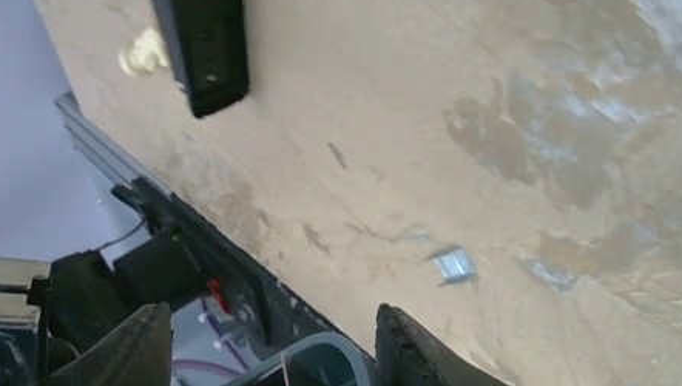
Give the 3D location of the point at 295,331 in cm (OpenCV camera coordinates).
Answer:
(-3.3, 9.6, 46.2)

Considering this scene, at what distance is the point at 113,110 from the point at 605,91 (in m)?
0.47

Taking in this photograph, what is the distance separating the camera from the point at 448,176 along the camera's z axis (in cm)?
25.0

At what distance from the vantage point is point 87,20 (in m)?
0.50

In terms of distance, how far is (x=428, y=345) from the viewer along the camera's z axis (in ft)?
0.37

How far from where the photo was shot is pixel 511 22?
7.61 inches

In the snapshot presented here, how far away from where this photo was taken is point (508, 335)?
10.61 inches

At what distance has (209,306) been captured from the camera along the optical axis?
23.48 inches

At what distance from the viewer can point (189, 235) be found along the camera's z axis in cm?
52.8

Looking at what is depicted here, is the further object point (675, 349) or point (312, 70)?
point (312, 70)

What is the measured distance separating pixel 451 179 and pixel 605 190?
63mm

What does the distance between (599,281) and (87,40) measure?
448mm

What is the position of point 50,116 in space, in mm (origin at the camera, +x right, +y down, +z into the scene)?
(-321, -84, 717)

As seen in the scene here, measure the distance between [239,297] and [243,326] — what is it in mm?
47

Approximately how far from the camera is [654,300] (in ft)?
0.66

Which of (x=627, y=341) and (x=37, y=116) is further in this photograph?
(x=37, y=116)

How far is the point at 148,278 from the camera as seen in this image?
0.51 meters

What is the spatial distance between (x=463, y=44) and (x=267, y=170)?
184 mm

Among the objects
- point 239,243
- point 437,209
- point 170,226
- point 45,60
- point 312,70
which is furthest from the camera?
point 45,60

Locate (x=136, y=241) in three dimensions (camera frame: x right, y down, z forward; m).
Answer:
(-0.227, 0.054, 0.721)

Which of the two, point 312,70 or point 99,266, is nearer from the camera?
point 312,70

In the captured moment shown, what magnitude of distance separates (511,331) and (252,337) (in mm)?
302

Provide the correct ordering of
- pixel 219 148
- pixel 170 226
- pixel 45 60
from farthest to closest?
pixel 45 60 > pixel 170 226 > pixel 219 148
